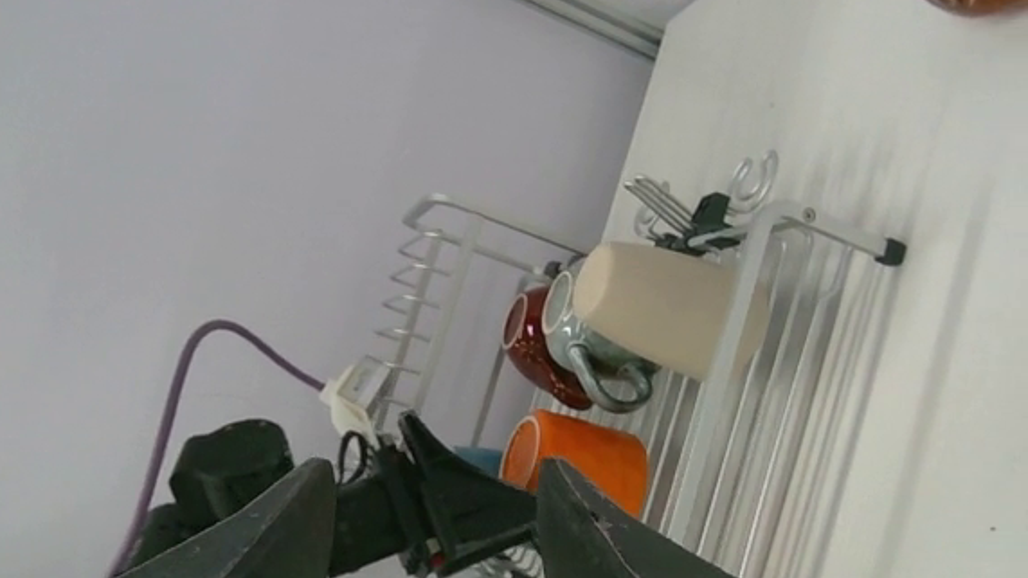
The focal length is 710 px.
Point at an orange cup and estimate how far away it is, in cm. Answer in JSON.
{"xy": [609, 456], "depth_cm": 51.3}
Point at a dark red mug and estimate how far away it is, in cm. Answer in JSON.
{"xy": [526, 346], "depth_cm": 63.4}
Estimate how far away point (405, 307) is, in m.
0.85
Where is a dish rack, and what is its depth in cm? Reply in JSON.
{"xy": [749, 445], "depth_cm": 49.2}
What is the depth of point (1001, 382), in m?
0.34
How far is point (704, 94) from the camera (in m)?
0.71
